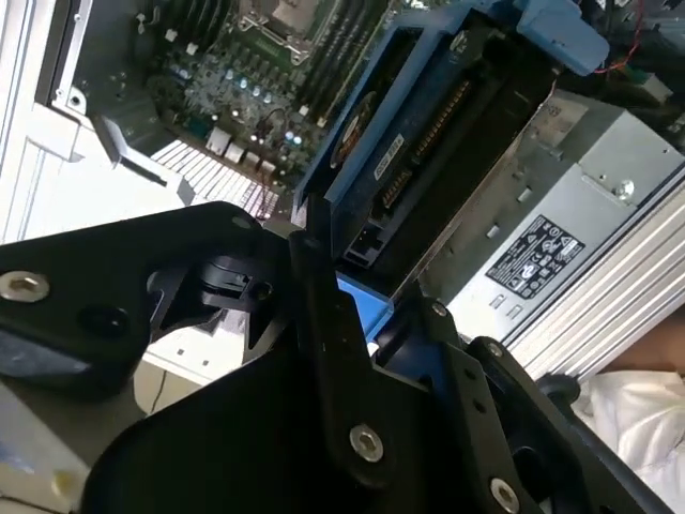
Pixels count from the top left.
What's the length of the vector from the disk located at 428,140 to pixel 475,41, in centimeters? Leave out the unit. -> 2.8
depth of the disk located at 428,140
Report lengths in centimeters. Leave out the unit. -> 11.9
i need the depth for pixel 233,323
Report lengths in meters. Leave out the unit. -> 0.579
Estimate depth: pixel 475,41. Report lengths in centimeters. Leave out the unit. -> 11.3
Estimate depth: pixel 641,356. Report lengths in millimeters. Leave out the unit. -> 735
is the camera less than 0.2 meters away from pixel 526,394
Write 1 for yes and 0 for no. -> 1
